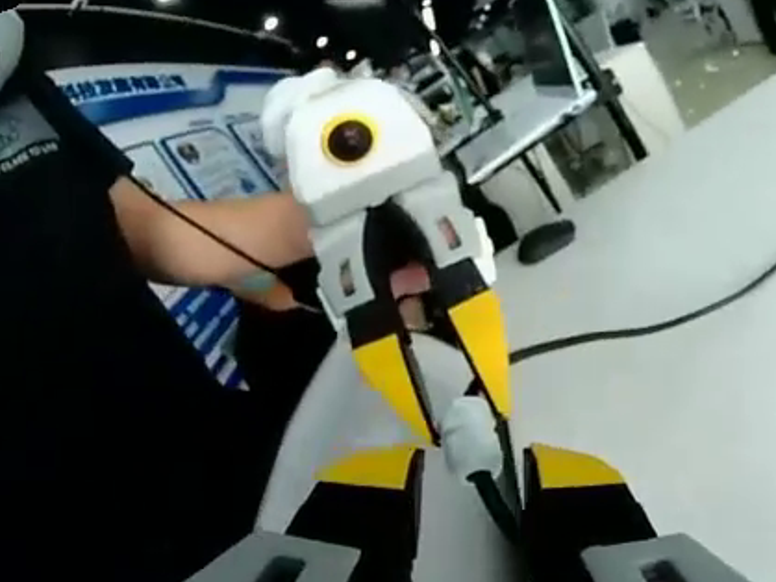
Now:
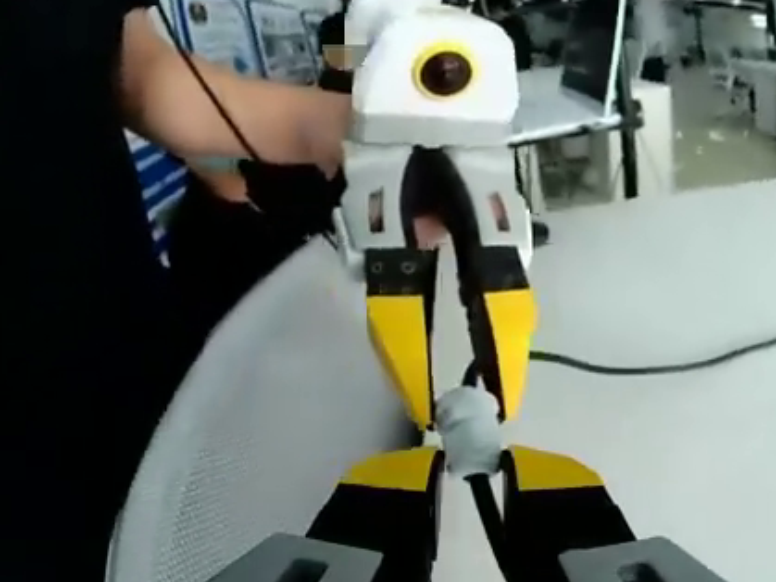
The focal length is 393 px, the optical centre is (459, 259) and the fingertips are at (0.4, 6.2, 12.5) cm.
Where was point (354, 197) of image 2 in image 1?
[328, 273]
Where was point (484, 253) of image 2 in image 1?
[442, 274]
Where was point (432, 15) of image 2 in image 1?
[322, 97]
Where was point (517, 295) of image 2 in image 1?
[478, 300]
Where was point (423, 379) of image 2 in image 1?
[413, 401]
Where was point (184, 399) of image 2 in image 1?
[274, 487]
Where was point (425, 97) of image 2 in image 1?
[343, 167]
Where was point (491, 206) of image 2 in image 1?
[441, 230]
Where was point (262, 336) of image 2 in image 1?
[331, 414]
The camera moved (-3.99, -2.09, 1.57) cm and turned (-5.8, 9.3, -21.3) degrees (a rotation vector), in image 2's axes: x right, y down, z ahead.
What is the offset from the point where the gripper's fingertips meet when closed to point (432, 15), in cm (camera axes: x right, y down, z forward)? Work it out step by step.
Match in image 1: (322, 97)
Lens distortion: significant, but it mostly cancels in the depth
Corrected for the turn = (322, 97) rotated by (5.8, -9.3, 21.3) degrees = (324, -20)
Parallax in x = 324 - 432 = -108 px
Pixels from centre = 324 - 459 = -135 px
Depth = (focal length * move right - pixels from centre * move ahead) / parallax = (393 * (-3.99) - (-135) * 1.57) / (-108) = (-1568.07 - (-211.95)) / (-108) = -1356.12 / (-108) = 12.6 cm
Right of the camera: about -1.0 cm
Down from the camera: about -9.1 cm
Offset = (right, down, depth) - fingertips = (-1.0, -9.1, 12.6) - (0.4, 6.2, 12.5) = (-1.4, -15.3, 0.1) cm
If I closed now, would that point be between the fingertips? no
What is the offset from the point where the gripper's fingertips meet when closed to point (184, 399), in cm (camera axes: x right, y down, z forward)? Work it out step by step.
Match in image 1: (274, 487)
Lens distortion: significant, but it mostly cancels in the depth
Corrected for the turn = (274, 487) rotated by (5.8, -9.3, 21.3) degrees = (130, 361)
Parallax in x = 130 - 184 = -54 px
Pixels from centre = 130 - 459 = -329 px
Depth = (focal length * move right - pixels from centre * move ahead) / parallax = (393 * (-3.99) - (-329) * 1.57) / (-54) = (-1568.07 - (-516.53)) / (-54) = -1051.54 / (-54) = 19.5 cm
Right of the camera: about -17.7 cm
Down from the camera: about 9.0 cm
Offset = (right, down, depth) - fingertips = (-17.7, 9.0, 19.5) - (0.4, 6.2, 12.5) = (-18.1, 2.8, 7.0) cm
If I closed now, would that point be between the fingertips? no
